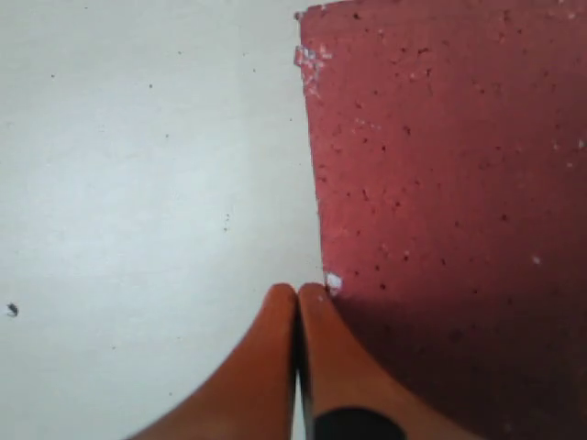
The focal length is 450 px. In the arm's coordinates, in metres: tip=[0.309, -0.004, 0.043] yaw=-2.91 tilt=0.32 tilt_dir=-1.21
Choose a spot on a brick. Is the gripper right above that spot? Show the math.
Brick: pixel (449, 175)
Spot straight below the gripper: (302, 274)
Offset right in the image ≈ 0.037 m
Offset up in the image ≈ 0.039 m
Image right, in the arm's axes = (cos(yaw), sin(yaw)) = (cos(-2.91), sin(-2.91)) = (-0.973, -0.230)
Image up, in the arm's axes = (-sin(yaw), cos(yaw)) = (0.230, -0.973)
Move = offset right × image right + offset up × image up = 0.037 × (-0.973, -0.230) + 0.039 × (0.230, -0.973) = (-0.027, -0.046) m
Target = tip + move = (0.309, -0.004) + (-0.027, -0.046) = (0.282, -0.050) m
Length of the move = √((-0.027)² + (-0.046)²) = 0.053 m
Lined up (within 0.02 m)? 0.053 ≥ 0.02, so no
